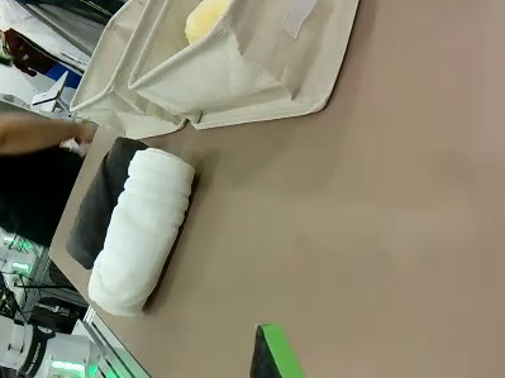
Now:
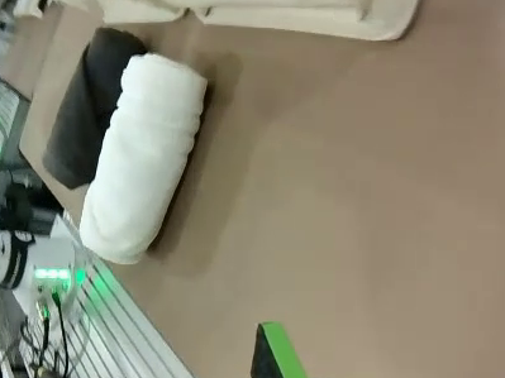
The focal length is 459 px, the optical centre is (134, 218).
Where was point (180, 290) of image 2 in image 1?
[167, 334]
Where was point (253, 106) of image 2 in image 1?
[227, 182]
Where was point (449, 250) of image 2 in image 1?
[359, 245]
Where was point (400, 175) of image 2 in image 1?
[323, 202]
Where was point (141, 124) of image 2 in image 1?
[140, 199]
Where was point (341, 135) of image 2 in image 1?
[284, 187]
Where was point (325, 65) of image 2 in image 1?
[276, 141]
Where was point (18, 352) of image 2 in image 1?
out of view
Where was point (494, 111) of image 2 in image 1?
[386, 139]
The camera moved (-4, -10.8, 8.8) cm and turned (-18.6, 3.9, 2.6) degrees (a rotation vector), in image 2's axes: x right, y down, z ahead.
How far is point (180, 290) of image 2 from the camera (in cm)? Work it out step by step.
Match in image 1: (167, 334)
Lens distortion: small
Corrected for the turn = (167, 334) rotated by (18.6, -3.9, -2.6) degrees = (137, 182)
Shift in y = 182 - 290 = -108 px
Pixels from centre = 182 - 218 = -36 px
Depth = (focal length · move down - pixels from centre · move ahead) / shift = (459 · (-10.8) - (-36) · 8.8) / (-108) = (-4957.2 - (-316.8)) / (-108) = -4640.4 / (-108) = 43.0 cm
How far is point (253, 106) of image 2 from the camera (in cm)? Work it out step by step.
Match in image 1: (227, 182)
Lens distortion: too large to triangulate
Estimated depth ≈ 39.4 cm
